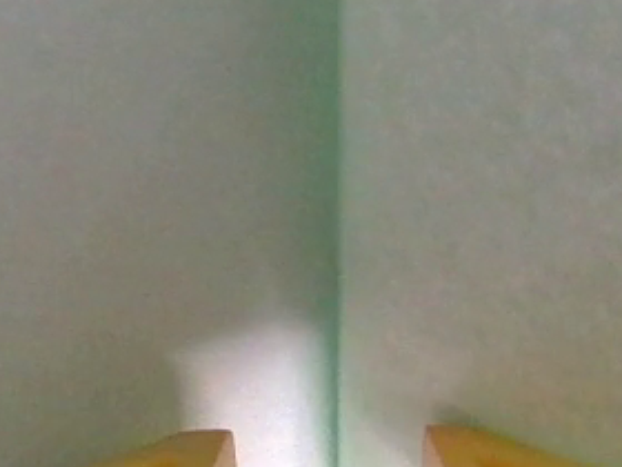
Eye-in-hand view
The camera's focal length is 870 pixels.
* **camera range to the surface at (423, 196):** 9 cm
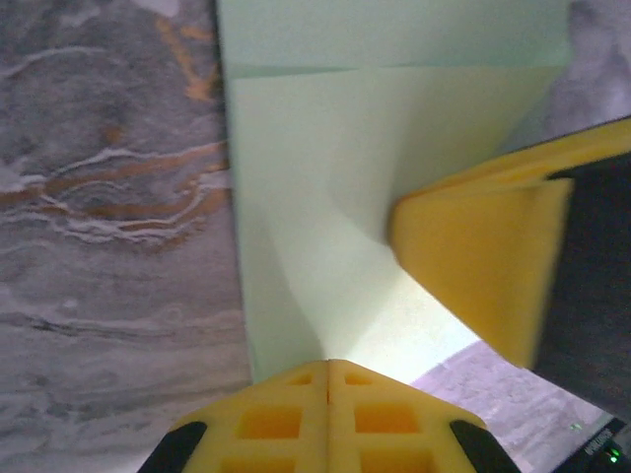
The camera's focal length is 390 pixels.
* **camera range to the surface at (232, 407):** 7 cm
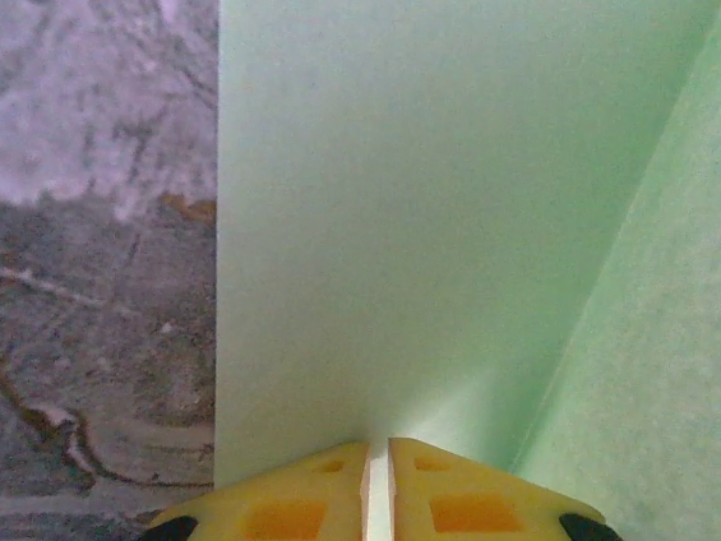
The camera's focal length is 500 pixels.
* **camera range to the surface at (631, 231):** 8 cm
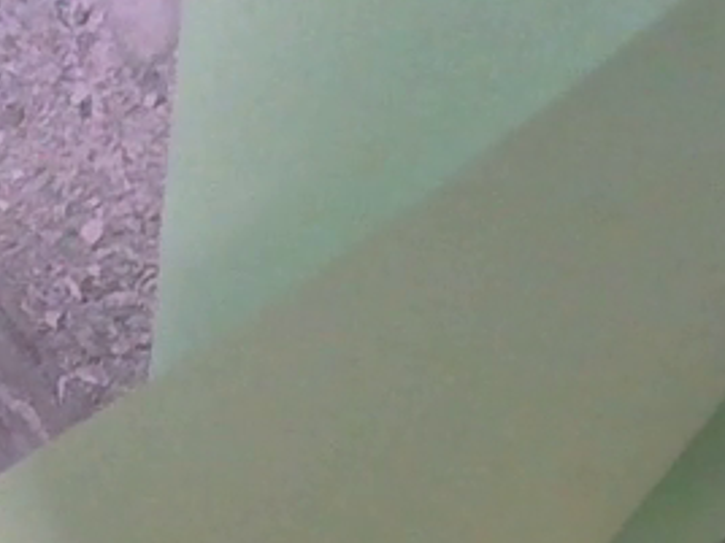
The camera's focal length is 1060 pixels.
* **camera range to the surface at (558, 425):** 7 cm
